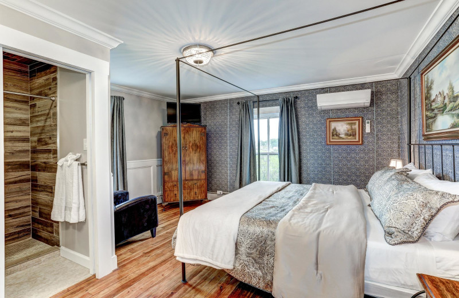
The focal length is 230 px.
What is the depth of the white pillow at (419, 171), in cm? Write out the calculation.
Edges: (407, 176), (431, 169)
Actual span: about 24.8 cm
Apparent span = sqrt((431 - 407)^2 + (176 - 169)^2) = 25 px
Distance = focal length * actual span / apparent span = 230 * 24.8 / 25 = 228.2 cm
